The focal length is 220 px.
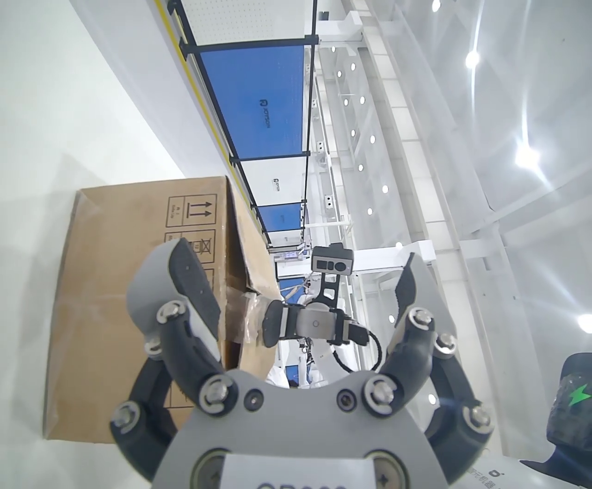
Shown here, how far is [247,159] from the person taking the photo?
10.131ft

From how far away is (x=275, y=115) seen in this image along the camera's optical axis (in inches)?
97.26

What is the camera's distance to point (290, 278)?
6523 millimetres

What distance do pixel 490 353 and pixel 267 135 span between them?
20.564ft

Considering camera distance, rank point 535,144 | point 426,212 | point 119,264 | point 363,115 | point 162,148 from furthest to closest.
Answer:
point 363,115, point 426,212, point 535,144, point 162,148, point 119,264

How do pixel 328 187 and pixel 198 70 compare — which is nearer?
pixel 198 70

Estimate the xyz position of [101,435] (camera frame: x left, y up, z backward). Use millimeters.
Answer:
(152, -145, -152)

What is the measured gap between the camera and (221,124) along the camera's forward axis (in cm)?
253.4

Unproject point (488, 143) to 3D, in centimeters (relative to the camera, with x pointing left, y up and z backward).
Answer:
(-376.7, 203.9, -422.1)

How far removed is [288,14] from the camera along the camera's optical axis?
5.289 ft

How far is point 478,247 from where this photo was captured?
4.94 meters

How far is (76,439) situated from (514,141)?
5.75 meters

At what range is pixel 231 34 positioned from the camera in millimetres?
1711

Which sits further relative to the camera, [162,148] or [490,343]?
[490,343]

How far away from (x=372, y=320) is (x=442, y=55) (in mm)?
7168

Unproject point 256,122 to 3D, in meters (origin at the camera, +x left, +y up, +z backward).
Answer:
(0.515, 1.429, -2.533)

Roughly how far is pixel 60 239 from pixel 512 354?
632.9cm

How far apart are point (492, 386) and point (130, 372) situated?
6886 millimetres

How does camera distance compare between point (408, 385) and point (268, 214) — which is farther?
point (268, 214)

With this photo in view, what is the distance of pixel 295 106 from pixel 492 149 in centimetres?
425.1

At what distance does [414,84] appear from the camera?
19.026 feet

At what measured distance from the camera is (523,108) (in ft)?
11.19

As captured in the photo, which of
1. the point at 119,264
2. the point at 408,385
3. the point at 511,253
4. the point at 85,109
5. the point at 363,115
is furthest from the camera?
the point at 363,115
